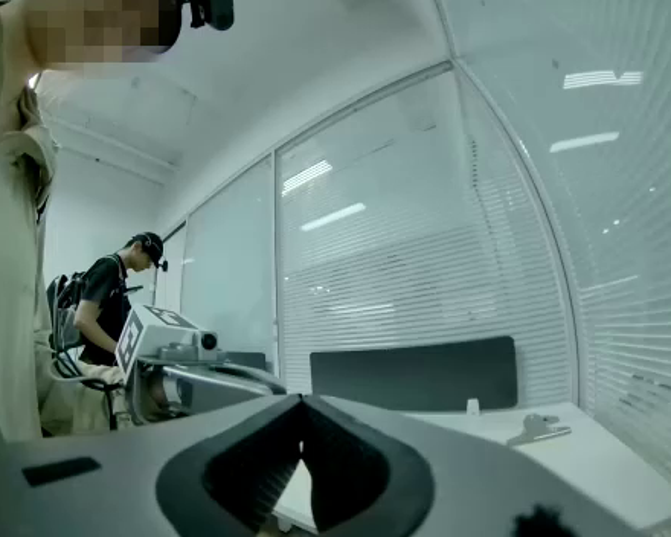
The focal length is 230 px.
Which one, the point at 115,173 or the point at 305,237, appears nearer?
the point at 305,237

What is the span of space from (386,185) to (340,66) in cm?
117.2

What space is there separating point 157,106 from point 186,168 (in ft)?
2.78

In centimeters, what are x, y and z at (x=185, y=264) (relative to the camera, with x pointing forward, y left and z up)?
(188.6, 140.2, 4.6)

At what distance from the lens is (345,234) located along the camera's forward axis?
1.10 metres

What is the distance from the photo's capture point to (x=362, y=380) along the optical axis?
864mm

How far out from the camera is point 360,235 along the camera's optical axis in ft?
3.48

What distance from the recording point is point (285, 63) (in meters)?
1.75

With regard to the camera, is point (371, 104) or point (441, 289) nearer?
point (441, 289)

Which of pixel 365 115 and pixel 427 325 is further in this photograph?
pixel 365 115

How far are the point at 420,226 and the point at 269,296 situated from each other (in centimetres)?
85.3

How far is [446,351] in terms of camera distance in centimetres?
74.3

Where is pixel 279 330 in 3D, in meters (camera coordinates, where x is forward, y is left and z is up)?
(1.159, 0.289, -0.326)

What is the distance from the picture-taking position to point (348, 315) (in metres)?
1.01

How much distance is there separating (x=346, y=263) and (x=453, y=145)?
723mm

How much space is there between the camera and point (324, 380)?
3.091ft

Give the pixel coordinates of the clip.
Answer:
(542, 429)

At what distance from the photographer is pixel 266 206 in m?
1.43
